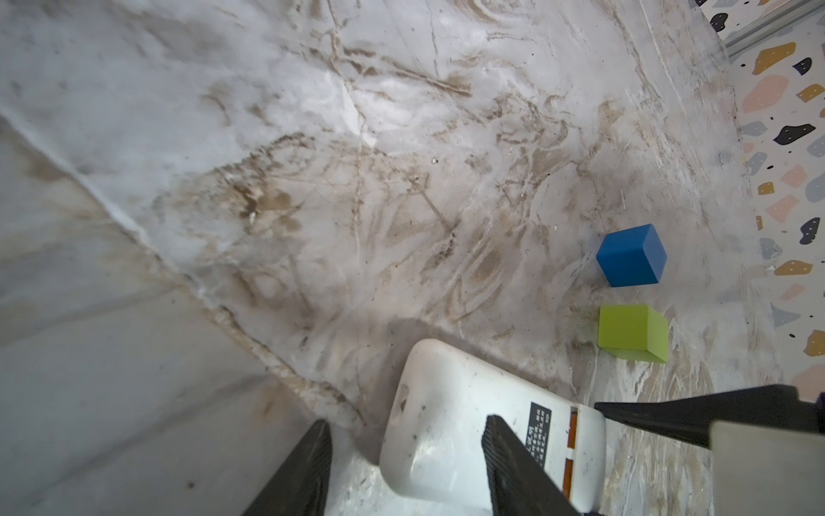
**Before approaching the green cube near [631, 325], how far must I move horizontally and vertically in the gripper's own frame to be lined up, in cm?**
Move 15.3 centimeters right and 3.0 centimeters down.

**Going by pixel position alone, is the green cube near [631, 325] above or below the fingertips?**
The green cube near [631, 325] appears above the fingertips in the image.

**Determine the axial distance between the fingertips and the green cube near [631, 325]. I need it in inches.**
3.7 inches or so.

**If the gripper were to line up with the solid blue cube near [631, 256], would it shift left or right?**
Hmm, right.

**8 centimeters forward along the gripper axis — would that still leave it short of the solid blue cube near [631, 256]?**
Yes

